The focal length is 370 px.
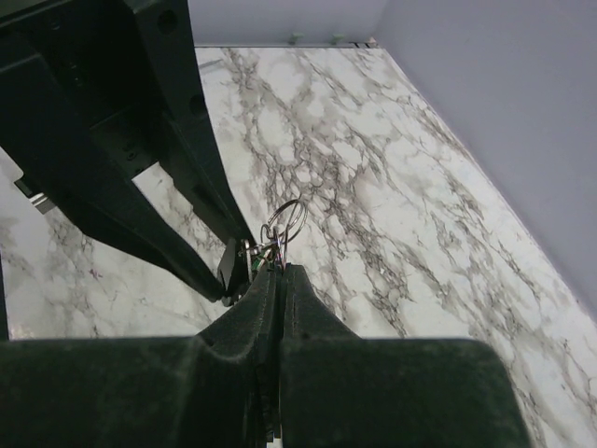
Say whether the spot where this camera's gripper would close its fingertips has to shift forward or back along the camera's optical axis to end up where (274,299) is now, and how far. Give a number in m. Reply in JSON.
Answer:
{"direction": "back", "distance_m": 0.045}

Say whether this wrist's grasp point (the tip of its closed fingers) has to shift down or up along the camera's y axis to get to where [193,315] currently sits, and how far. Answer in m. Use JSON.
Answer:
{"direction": "down", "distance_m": 0.072}

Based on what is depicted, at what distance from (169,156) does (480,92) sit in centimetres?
64.2

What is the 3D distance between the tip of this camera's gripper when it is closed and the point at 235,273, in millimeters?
29

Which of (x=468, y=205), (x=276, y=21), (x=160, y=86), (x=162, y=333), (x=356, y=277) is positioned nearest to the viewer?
(x=160, y=86)

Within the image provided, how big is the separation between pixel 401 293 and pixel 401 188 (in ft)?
0.594

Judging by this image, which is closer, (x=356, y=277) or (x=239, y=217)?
(x=239, y=217)

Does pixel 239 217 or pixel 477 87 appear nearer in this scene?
pixel 239 217

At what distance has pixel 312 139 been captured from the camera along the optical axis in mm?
570

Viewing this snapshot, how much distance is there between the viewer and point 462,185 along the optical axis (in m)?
0.622

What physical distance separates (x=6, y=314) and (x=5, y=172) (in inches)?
6.54

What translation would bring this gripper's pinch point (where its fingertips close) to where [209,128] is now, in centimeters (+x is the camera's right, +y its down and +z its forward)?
(-3.3, -6.1, 0.5)

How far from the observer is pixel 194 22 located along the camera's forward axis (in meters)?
0.629

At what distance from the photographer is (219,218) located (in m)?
0.171

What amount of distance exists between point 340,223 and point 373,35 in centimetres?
55.3

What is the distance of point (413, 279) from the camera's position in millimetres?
486

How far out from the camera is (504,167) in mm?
637

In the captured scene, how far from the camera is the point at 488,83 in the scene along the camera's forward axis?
0.627m

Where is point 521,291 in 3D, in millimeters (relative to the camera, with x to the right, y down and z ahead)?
(324, 96, 533)

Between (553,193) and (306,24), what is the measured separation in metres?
0.550

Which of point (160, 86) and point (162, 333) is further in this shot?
point (162, 333)

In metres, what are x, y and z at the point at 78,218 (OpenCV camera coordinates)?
(-0.100, -0.004, 0.164)

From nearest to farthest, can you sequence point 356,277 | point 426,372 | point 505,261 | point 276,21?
point 426,372, point 356,277, point 505,261, point 276,21

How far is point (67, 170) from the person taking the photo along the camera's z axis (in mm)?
120

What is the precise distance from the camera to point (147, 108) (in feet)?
0.493

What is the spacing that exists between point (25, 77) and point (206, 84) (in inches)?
19.90

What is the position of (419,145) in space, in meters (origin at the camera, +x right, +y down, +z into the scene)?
(0.208, -0.144, 0.644)
